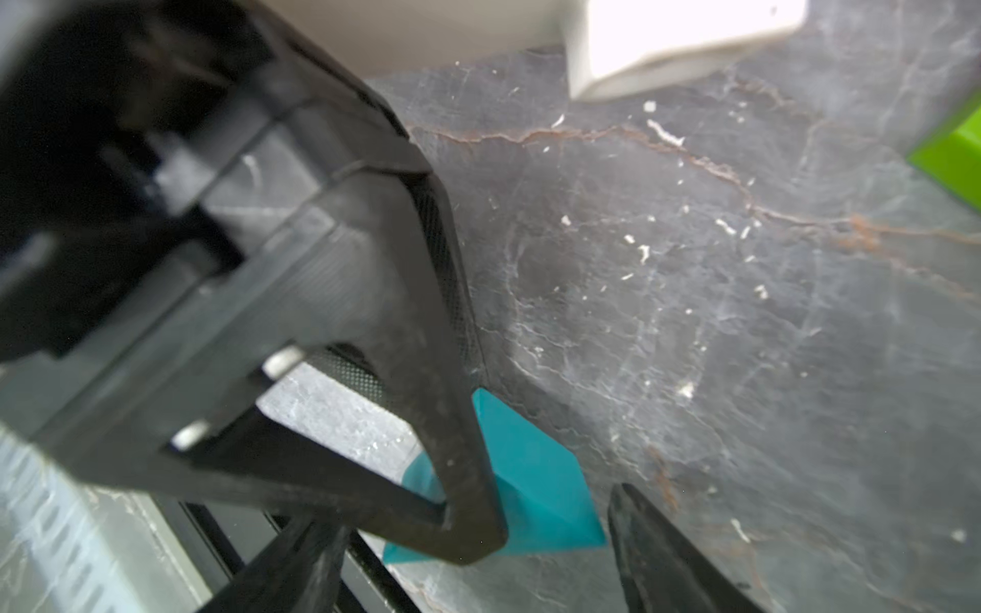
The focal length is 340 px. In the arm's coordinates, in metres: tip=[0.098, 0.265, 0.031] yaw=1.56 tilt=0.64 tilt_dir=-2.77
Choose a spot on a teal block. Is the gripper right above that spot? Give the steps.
Teal block: pixel (535, 466)
Going straight down, the gripper lands at: (482, 501)
Offset right in the image ≈ 0.016 m
Offset up in the image ≈ 0.011 m
Image right, in the arm's axes = (cos(yaw), sin(yaw)) = (cos(1.56), sin(1.56)) = (0.011, 1.000)
Image up, in the arm's axes = (-sin(yaw), cos(yaw)) = (-1.000, 0.011)
Move = offset right × image right + offset up × image up = 0.016 × (0.011, 1.000) + 0.011 × (-1.000, 0.011) = (-0.011, 0.016) m
New position = tip + move = (0.098, 0.265) + (-0.011, 0.016) = (0.087, 0.281) m
Distance to move = √((-0.011)² + 0.016²) = 0.019 m
Lined up (within 0.02 m)? 0.019 < 0.02, so yes
